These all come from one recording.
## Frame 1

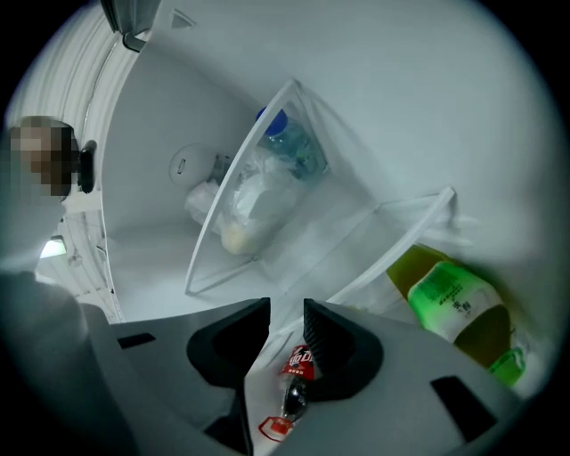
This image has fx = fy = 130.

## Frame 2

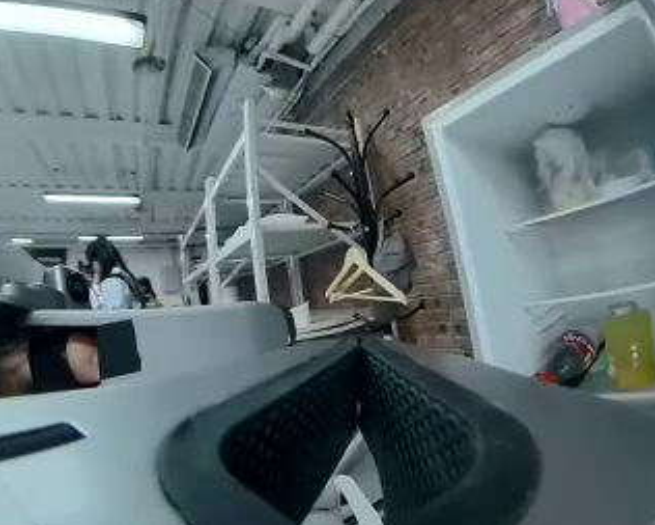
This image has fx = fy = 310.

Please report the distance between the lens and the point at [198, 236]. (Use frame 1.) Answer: 0.395m
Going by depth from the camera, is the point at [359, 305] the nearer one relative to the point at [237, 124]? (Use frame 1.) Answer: no
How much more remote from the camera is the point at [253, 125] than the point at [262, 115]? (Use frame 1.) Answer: 0.189m
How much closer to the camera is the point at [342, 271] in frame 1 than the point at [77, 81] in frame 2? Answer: 1.672m
